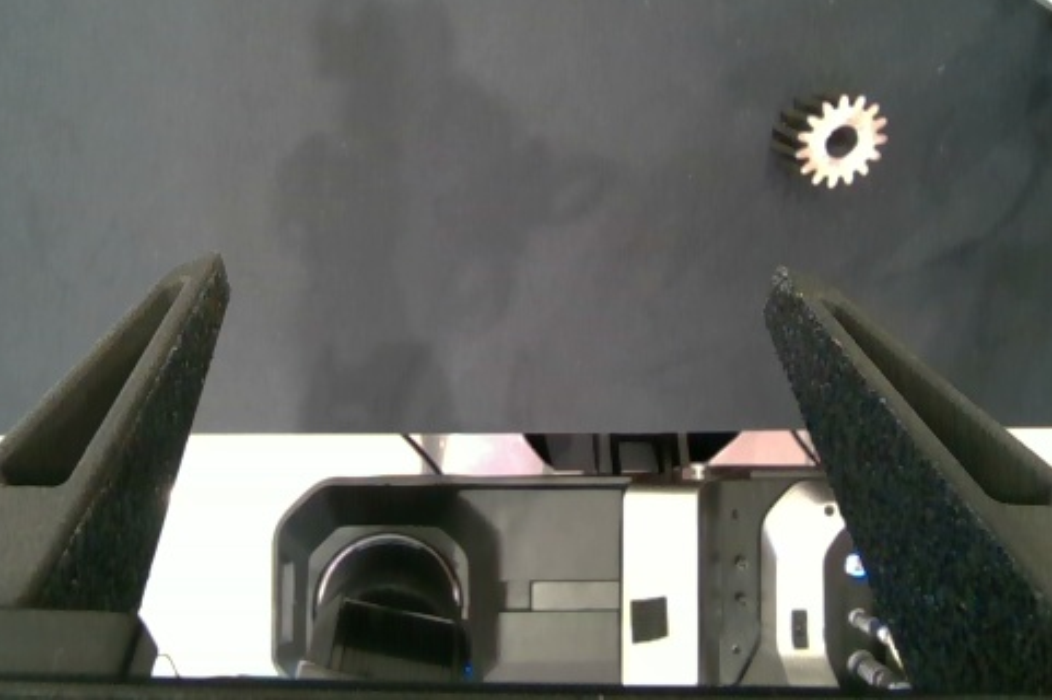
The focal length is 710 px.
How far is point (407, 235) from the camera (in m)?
0.36
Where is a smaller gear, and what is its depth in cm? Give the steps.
Position in the image: (827, 138)
Opposite edges: (826, 96), (835, 186)
Span in pixels = √((835 − 826)² + (186 − 96)²) = 90 px
Physical span ≈ 4.2 cm
Depth = focal length × physical span / span in pixels = 710 × 4.2 / 90 = 33.1 cm
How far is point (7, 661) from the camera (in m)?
0.06
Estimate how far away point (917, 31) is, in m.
0.33
